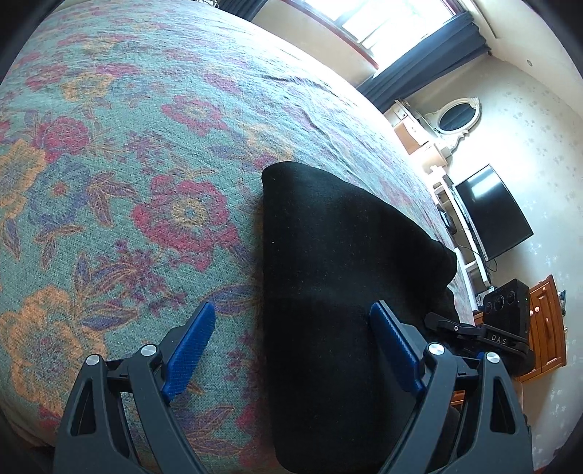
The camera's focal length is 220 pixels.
How far from the camera would you say pixel (422, 373) is? -> 6.2 cm
Is pixel (386, 336) more than 5.2 cm from where the picture was taken? -> yes
In this picture, how far from the camera is pixel (280, 237)? -> 14.2 cm
How far back from the lens is pixel (137, 300)? -> 9.4 cm
Find the distance between pixel (106, 296) and the camera. -> 8.3 cm
dist pixel (280, 237) to pixel (113, 247)? -> 10.4 cm
